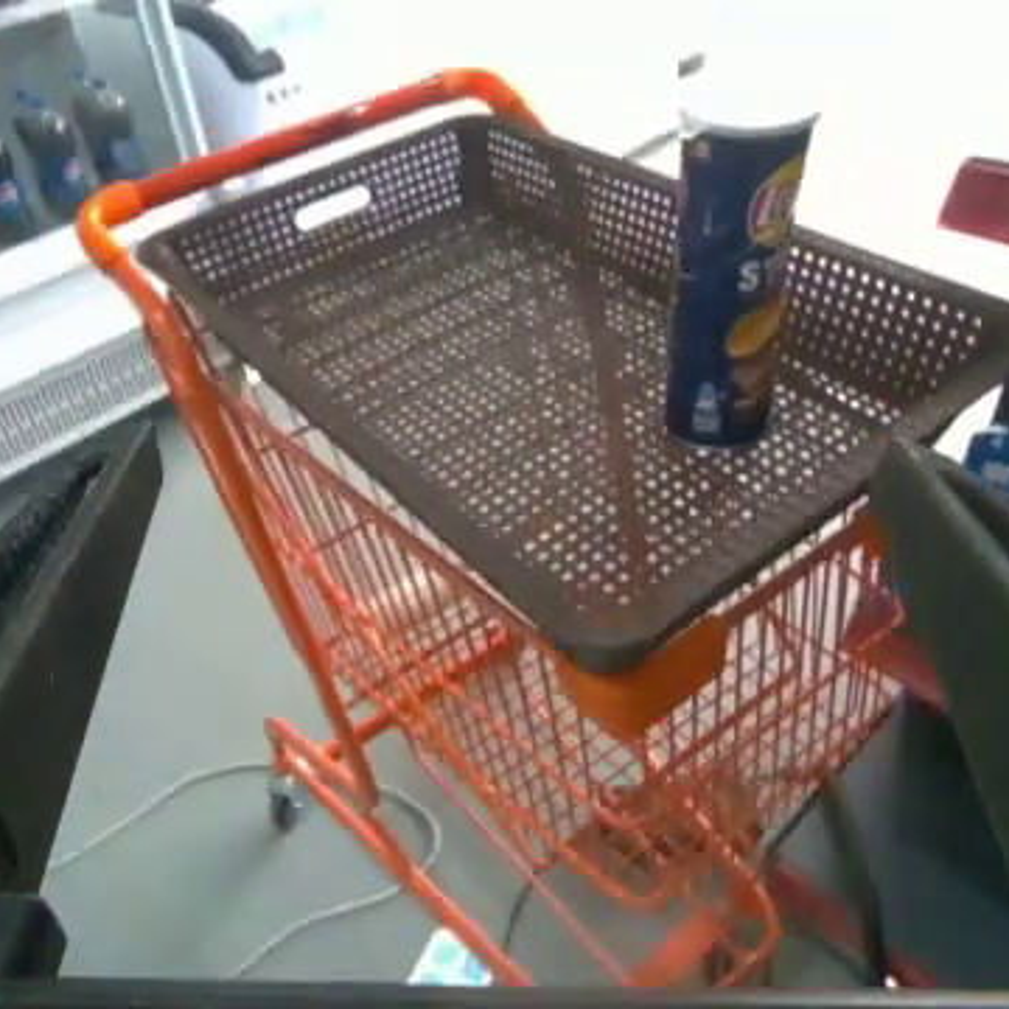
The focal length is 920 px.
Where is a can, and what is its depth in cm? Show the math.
Position in the image: (738, 264)
Endpoints: (680, 268), (783, 283)
Size in the image = √((783 − 680)² + (283 − 268)²) = 104 px
Real size ≈ 5.5 cm
Depth = focal length × real size / size in the image = 920 × 5.5 / 104 = 48.7 cm
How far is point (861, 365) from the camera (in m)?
0.599
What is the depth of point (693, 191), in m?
0.463
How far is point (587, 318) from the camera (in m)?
0.698
